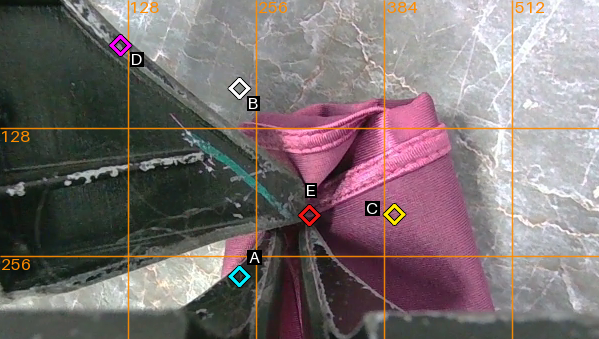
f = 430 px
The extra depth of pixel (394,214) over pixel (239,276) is 3.7 cm.
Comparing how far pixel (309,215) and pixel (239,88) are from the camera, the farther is pixel (239,88).
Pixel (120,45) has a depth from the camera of 9.2 cm.
